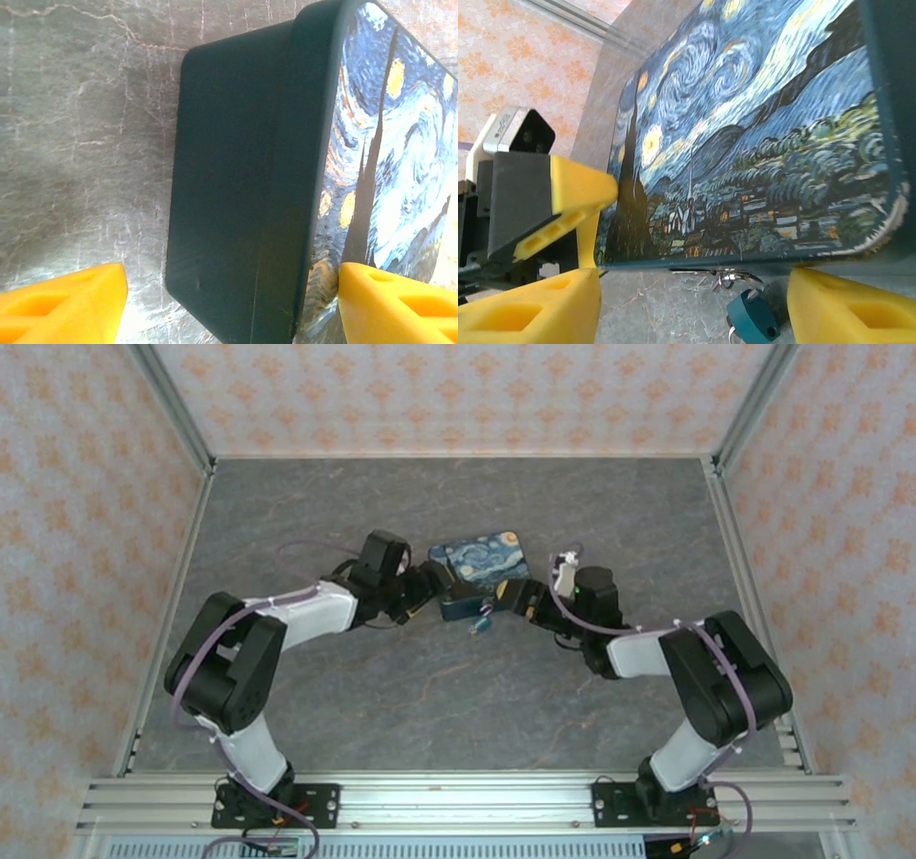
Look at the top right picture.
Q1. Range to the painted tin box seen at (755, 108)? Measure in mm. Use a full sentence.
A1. Along the camera's viewing axis, the painted tin box seen at (755, 108) is 102 mm out.

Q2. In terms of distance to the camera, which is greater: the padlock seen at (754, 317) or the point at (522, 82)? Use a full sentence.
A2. Given the padlock seen at (754, 317) and the point at (522, 82), the farther one from the lens is the point at (522, 82).

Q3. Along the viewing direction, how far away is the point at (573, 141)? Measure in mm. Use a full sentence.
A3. The z-distance from the camera to the point at (573, 141) is 747 mm.

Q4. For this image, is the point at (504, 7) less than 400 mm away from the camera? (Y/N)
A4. N

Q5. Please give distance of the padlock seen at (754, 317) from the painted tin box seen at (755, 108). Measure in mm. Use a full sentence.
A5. The padlock seen at (754, 317) and the painted tin box seen at (755, 108) are 103 mm apart.

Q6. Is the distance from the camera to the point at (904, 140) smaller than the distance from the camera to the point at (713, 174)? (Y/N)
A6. Y

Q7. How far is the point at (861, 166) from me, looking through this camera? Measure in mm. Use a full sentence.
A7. The range from the camera to the point at (861, 166) is 69 mm.

